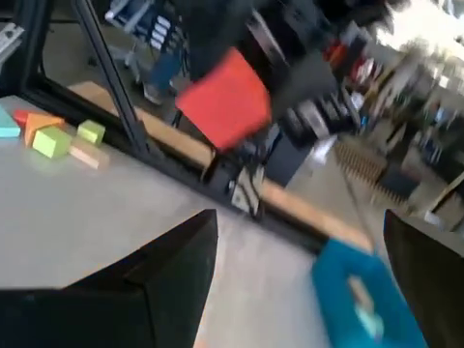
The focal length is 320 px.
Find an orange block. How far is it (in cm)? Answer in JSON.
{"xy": [39, 121], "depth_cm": 44.5}
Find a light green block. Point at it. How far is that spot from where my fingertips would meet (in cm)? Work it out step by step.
Where the fingertips would meet: pixel (296, 228), depth ≈ 10.9 cm
Light green block: pixel (51, 139), depth ≈ 43.0 cm
Forward = object depth - fingertip depth = 43.0 - 10.9 = 32.1 cm
Right of the fingertips ≈ -30.5 cm
Down from the fingertips ≈ -6.7 cm
Straight-line distance = sqrt(forward^2 + right^2 + down^2) = sqrt(32.1^2 + (-30.5)^2 + (-6.7)^2) = 44.8 cm
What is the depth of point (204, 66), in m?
0.144
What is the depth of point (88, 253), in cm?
35.0
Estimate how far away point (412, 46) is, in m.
3.544
